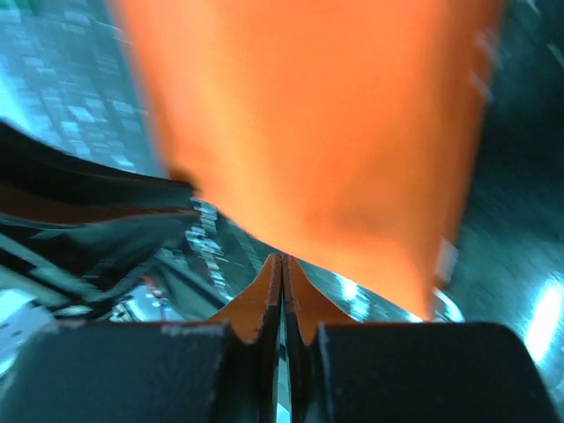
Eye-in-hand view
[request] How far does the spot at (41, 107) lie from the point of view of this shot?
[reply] 54.3 cm.
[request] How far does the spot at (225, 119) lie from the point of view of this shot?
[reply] 18.8 cm.
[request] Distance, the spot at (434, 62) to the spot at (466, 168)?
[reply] 3.8 cm.
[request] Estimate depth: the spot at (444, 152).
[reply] 11.7 cm.
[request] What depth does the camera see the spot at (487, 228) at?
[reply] 12.7 cm.
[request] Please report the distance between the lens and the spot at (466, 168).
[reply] 11.9 cm.
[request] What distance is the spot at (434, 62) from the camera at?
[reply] 10.4 cm.
